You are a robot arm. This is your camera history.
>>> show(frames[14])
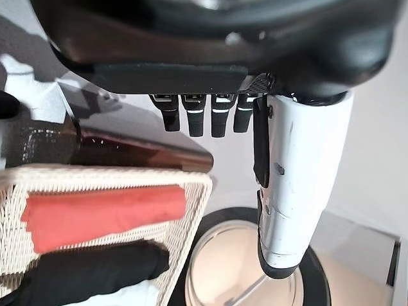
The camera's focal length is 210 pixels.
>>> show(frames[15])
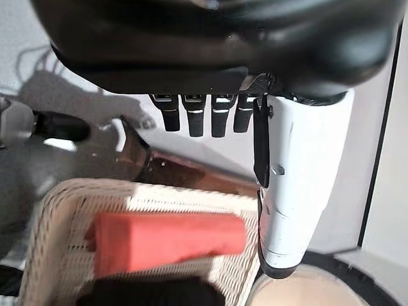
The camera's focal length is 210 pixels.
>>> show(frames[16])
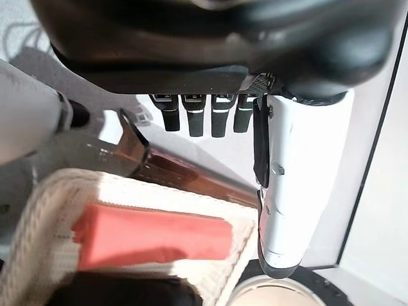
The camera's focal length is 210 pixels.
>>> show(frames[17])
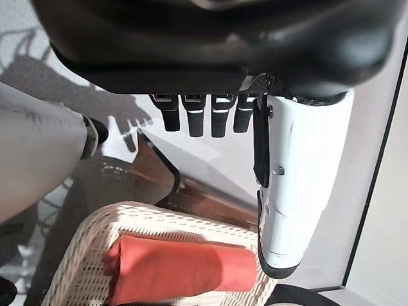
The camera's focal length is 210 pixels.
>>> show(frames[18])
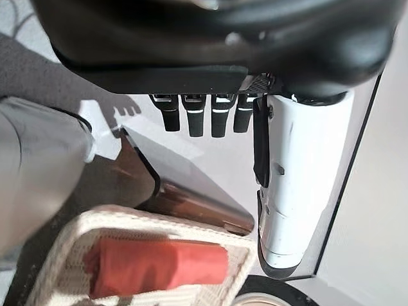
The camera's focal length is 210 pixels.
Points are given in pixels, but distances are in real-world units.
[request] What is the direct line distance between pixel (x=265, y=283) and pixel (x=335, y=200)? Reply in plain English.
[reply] The direct distance between pixel (x=265, y=283) and pixel (x=335, y=200) works out to 1.165 m.
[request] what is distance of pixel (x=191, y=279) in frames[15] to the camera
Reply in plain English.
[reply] The distance between the lens and pixel (x=191, y=279) in frames[15] is 0.346 m.
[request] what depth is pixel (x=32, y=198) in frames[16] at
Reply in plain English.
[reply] The scene depth at pixel (x=32, y=198) in frames[16] is 0.194 m.
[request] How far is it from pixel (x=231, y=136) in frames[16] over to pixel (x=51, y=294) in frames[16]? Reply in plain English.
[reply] Taking depth into account, pixel (x=231, y=136) in frames[16] and pixel (x=51, y=294) in frames[16] are 0.659 m apart.
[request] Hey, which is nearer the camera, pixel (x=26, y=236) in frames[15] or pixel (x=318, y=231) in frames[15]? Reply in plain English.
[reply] Depth-wise, of pixel (x=26, y=236) in frames[15] and pixel (x=318, y=231) in frames[15], the nearer is pixel (x=26, y=236) in frames[15].
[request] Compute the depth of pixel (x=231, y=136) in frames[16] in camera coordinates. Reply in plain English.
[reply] In camera coordinates, pixel (x=231, y=136) in frames[16] has a depth of 0.802 m.
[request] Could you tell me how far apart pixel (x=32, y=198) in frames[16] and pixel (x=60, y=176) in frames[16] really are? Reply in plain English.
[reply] The distance from pixel (x=32, y=198) in frames[16] to pixel (x=60, y=176) in frames[16] is 0.030 m.
